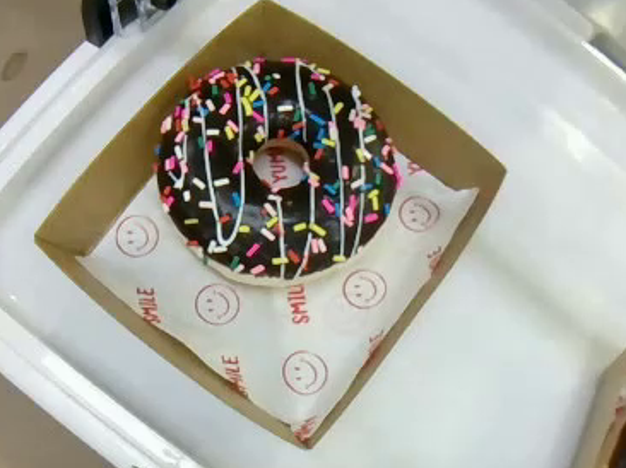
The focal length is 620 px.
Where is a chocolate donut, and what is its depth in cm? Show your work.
Pixel: (260, 234)
Endpoints: (168, 212), (381, 125)
Apparent size = √((381 − 168)² + (212 − 125)²) = 230 px
Actual size ≈ 8.8 cm
Depth = focal length × actual size ÷ apparent size = 620 × 8.8 ÷ 230 = 23.7 cm
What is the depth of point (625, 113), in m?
0.289
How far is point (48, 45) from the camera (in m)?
0.261
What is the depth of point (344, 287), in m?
0.257
